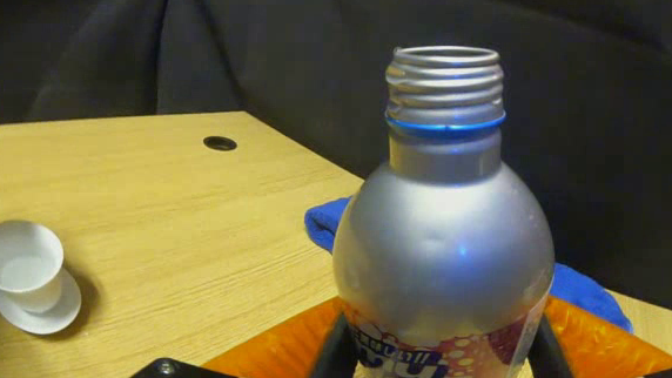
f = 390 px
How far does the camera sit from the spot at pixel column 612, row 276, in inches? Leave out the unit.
12.9
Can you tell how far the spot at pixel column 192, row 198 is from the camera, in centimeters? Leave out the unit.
42.5
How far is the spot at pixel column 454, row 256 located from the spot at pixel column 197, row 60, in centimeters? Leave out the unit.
79.4
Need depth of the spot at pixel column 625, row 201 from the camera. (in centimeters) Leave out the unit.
28.2
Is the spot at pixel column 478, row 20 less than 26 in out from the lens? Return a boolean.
True
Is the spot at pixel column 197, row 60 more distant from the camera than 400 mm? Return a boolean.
True
